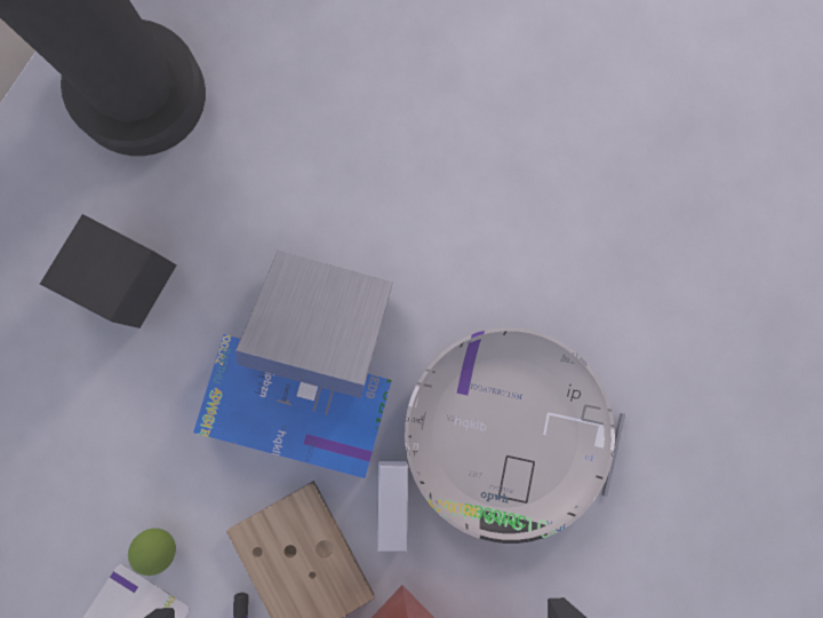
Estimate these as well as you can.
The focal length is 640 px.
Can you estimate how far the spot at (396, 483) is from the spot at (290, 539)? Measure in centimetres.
8
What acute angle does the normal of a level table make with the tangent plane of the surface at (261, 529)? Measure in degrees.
90
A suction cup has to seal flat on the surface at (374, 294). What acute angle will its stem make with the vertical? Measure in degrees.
25
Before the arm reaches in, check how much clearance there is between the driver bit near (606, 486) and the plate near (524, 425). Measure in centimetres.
1
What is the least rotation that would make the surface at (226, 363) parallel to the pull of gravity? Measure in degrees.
90
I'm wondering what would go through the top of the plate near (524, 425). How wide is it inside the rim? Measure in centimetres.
13
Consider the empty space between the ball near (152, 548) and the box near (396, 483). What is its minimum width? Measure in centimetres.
13
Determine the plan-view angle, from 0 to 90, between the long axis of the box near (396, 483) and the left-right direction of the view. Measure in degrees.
89
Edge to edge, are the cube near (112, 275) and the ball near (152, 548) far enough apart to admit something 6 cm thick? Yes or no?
Yes
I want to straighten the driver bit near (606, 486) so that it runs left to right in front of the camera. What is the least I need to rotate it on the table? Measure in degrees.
75
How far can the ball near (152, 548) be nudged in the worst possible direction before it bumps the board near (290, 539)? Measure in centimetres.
3
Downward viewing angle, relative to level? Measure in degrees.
83
